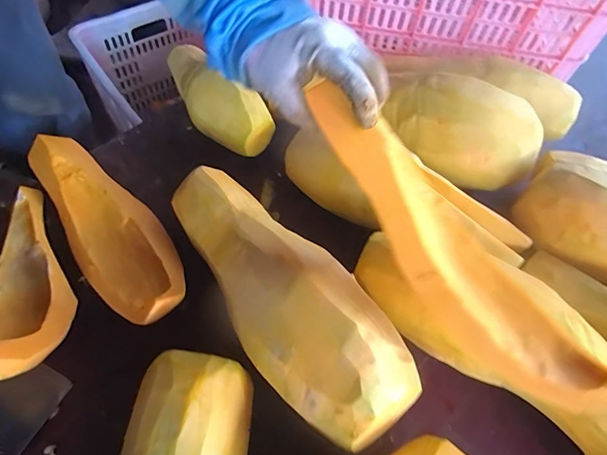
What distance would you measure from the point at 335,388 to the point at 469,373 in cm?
19.4

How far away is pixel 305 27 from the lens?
326mm

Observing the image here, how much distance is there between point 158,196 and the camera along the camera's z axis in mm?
546

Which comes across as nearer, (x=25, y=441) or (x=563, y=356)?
(x=563, y=356)

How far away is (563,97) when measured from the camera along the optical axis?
57.2 centimetres

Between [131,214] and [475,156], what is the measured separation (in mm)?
450

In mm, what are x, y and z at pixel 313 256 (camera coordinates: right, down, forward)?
(10, 28, 386)

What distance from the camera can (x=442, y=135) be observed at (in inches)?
20.11

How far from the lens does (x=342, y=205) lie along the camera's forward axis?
50.9 centimetres

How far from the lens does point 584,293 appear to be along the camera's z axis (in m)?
0.44

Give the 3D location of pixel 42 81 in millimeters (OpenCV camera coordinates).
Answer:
(-343, -191, 517)

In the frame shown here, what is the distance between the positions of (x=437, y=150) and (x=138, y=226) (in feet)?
1.30

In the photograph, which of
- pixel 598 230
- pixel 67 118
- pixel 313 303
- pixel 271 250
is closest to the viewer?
pixel 313 303

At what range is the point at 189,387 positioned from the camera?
332 millimetres

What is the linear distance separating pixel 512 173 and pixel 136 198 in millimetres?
505

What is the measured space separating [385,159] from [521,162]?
0.26 m

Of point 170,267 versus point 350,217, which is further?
point 350,217

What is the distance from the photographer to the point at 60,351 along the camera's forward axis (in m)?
0.45

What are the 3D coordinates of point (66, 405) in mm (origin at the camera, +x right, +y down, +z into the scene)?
(-252, 189, 416)

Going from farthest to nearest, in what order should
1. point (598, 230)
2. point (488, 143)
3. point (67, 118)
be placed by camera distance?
point (67, 118) → point (488, 143) → point (598, 230)

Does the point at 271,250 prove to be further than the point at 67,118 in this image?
No

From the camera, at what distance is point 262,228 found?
1.381ft

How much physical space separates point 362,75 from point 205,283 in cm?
30.6
